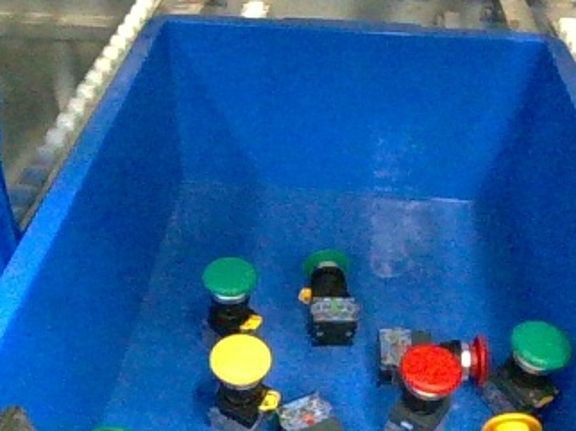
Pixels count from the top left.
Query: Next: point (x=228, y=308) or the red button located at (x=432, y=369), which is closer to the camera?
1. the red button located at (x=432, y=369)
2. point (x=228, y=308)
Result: 1.
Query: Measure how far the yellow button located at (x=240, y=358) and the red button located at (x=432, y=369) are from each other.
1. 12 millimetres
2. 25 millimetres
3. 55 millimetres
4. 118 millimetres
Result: 4.
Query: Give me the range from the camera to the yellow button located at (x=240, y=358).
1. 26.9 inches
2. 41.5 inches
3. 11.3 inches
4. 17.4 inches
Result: 4.
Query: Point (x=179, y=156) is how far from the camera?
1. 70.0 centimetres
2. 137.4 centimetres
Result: 1.
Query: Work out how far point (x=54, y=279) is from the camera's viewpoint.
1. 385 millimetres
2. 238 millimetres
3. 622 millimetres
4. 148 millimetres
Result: 1.
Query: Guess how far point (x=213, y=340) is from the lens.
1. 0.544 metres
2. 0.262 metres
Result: 1.
